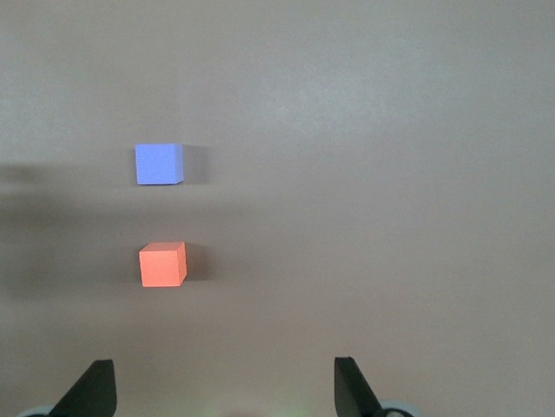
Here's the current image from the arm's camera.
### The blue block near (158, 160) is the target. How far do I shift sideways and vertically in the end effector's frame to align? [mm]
It's 123 mm left and 116 mm up in the gripper's frame.

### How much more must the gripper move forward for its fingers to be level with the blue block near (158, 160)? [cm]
41.5 cm ahead.

